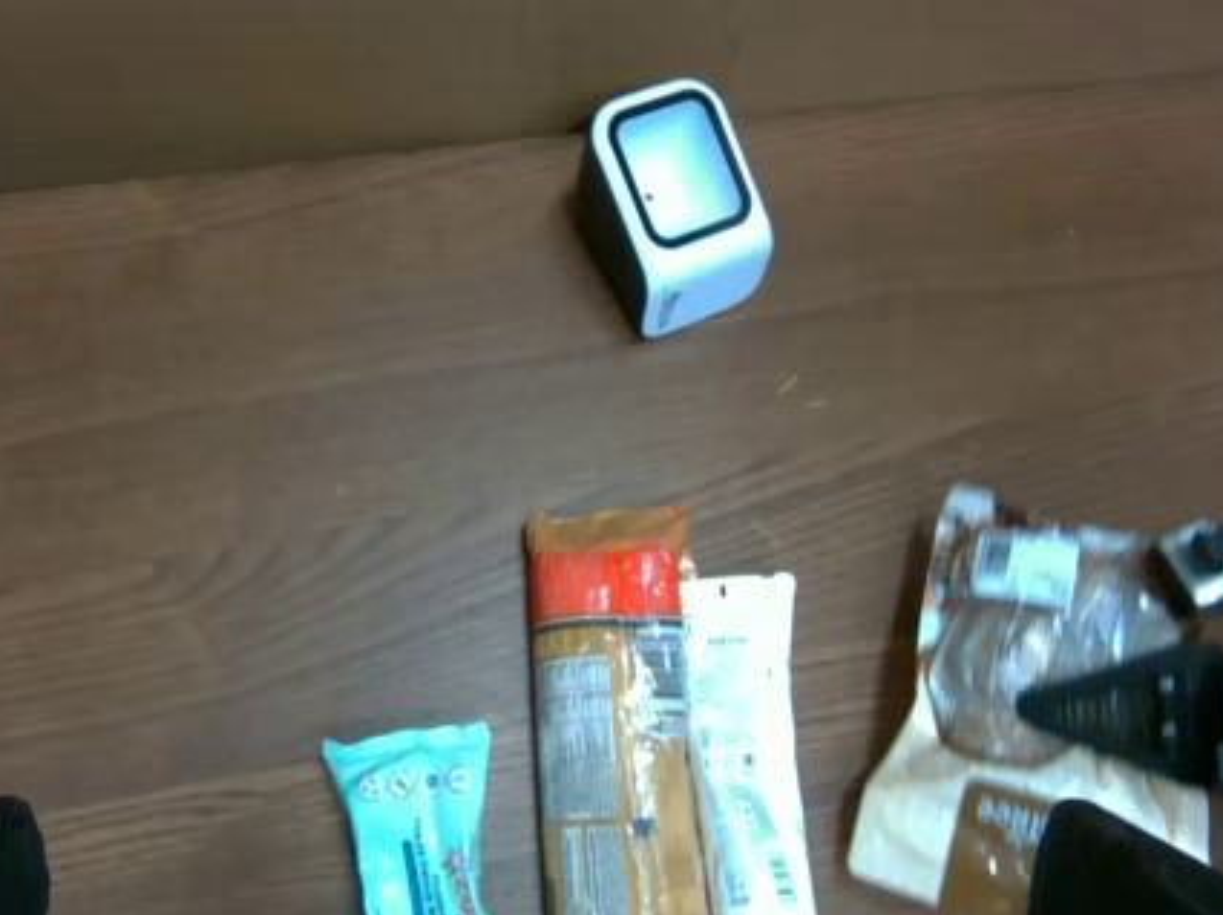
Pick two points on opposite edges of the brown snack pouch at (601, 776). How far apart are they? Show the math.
Actual span ~ 7.4 cm
Edges: (543, 781), (689, 771)
Span in the image = sqrt((689 - 543)**2 + (781 - 771)**2) = 146 px
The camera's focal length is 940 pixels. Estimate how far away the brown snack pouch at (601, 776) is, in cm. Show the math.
Distance = focal length * actual span / span in the image = 940 * 7.4 / 146 = 47.6 cm
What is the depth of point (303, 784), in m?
0.48
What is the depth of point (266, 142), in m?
0.60
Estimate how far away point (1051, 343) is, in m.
0.64
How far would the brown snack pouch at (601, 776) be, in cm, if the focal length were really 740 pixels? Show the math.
Distance = focal length * actual span / span in the image = 740 * 7.4 / 146 = 37.5 cm
